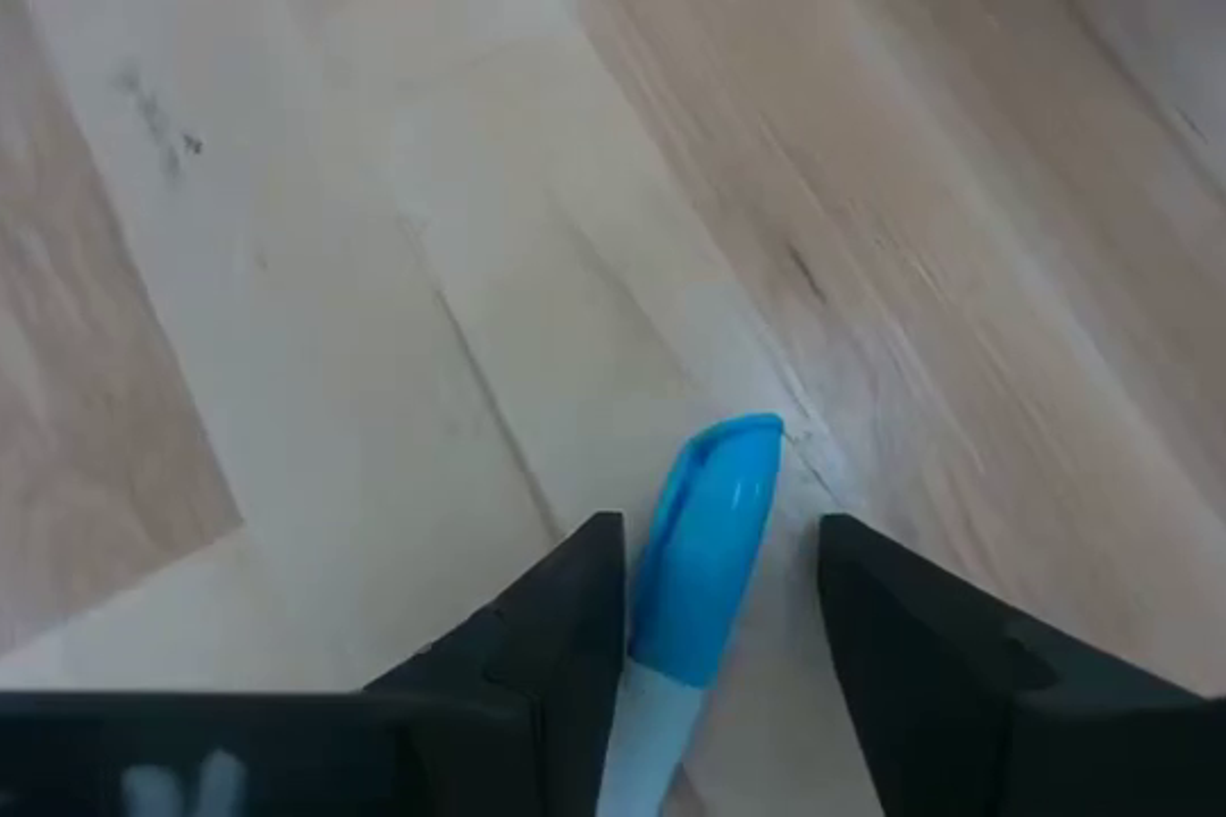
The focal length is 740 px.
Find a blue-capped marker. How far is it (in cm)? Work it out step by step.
Location: (711, 511)
Opposite edges: (635, 599), (730, 629)
Apparent size = √((730 - 635)² + (629 - 599)²) = 100 px
Actual size ≈ 1.3 cm
Depth = focal length · actual size / apparent size = 740 · 1.3 / 100 = 9.6 cm
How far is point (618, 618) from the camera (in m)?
0.093
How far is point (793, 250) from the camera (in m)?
0.112
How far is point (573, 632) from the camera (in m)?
0.070
